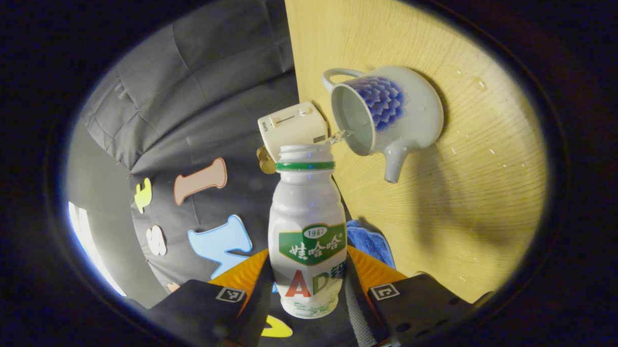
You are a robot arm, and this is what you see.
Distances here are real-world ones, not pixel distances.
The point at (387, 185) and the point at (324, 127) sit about twenty-two centimetres from each other.
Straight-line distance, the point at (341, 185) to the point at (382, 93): fifty centimetres.
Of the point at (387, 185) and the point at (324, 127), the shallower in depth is the point at (387, 185).
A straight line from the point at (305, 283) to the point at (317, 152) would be ten centimetres long.
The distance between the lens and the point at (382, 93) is eight centimetres.
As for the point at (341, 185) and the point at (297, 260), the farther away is the point at (341, 185).
